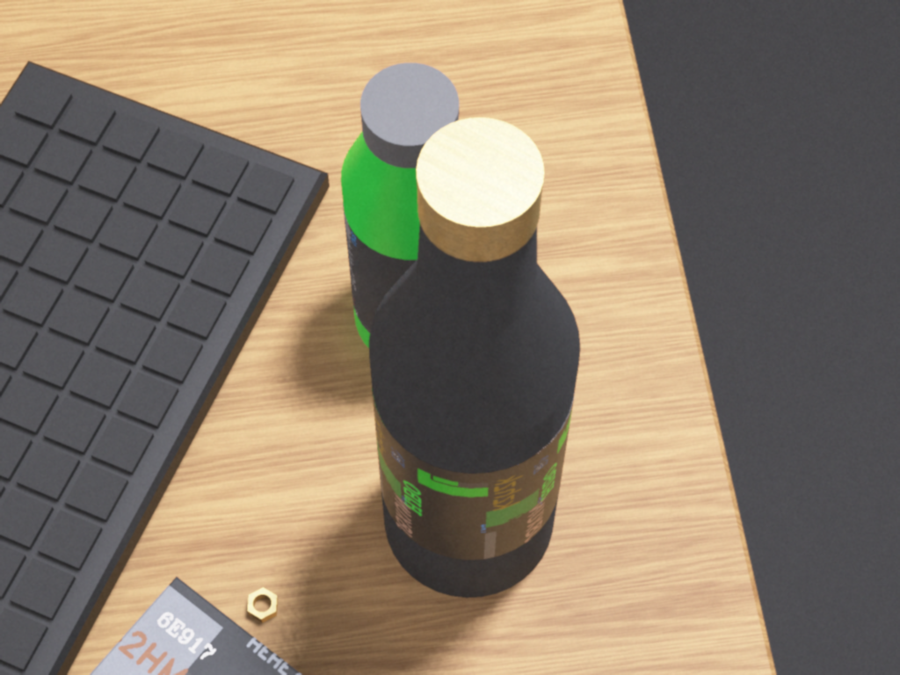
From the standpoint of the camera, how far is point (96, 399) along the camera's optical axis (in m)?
0.625

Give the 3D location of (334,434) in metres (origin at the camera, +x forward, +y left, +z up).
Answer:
(0.638, 0.042, -0.035)

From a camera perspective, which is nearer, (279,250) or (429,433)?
(429,433)

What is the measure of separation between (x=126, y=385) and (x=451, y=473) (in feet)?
0.556

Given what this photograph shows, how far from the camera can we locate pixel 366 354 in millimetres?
652

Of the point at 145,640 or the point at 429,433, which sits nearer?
the point at 429,433

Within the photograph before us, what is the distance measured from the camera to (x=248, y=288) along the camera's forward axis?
64.9 cm

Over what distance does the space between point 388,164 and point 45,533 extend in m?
0.180

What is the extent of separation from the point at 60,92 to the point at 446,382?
0.279 m

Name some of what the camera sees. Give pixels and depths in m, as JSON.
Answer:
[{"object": "bottle", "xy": [474, 370], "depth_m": 0.468}]

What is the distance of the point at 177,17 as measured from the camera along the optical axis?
0.720 metres

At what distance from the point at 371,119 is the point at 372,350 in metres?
0.078

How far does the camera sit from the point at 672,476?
63.1cm

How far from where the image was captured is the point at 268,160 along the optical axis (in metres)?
0.673

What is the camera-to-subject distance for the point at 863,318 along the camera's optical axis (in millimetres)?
1518

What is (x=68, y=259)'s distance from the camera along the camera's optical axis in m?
0.650

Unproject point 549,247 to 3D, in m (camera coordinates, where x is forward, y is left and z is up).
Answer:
(0.672, -0.038, 0.034)

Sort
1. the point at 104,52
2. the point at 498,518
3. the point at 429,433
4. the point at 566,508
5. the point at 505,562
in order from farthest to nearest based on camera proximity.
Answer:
the point at 104,52, the point at 566,508, the point at 505,562, the point at 498,518, the point at 429,433
